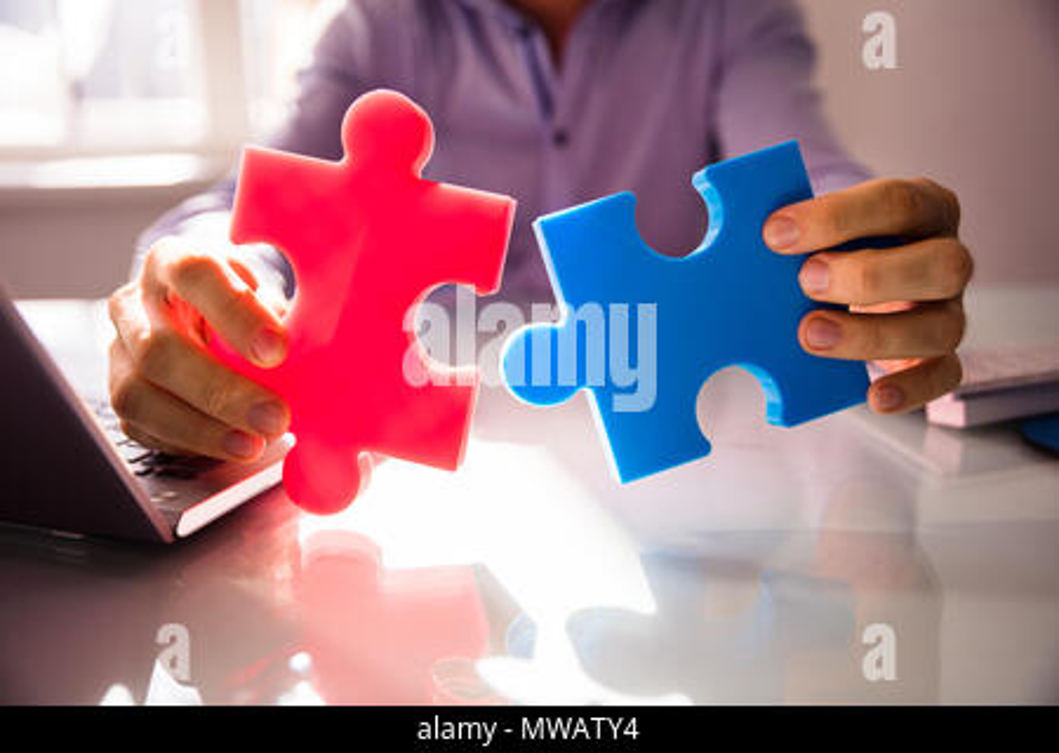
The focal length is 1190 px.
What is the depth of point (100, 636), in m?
0.365
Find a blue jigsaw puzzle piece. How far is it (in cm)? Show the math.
Pixel: (678, 316)
Edges: (509, 387), (801, 264)
Size in the image = sqrt((801 - 509)**2 + (387 - 264)**2) = 317 px
Real size ~ 11.3 cm
Distance = focal length * real size / size in the image = 1190 * 11.3 / 317 = 42.4 cm
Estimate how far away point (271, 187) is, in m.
0.418
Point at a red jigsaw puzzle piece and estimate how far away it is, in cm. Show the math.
Pixel: (368, 295)
Edges: (344, 507), (377, 92)
Size in the image = sqrt((377 - 344)**2 + (507 - 92)**2) = 416 px
Real size ~ 14.6 cm
Distance = focal length * real size / size in the image = 1190 * 14.6 / 416 = 41.8 cm
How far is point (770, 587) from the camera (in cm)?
39.3
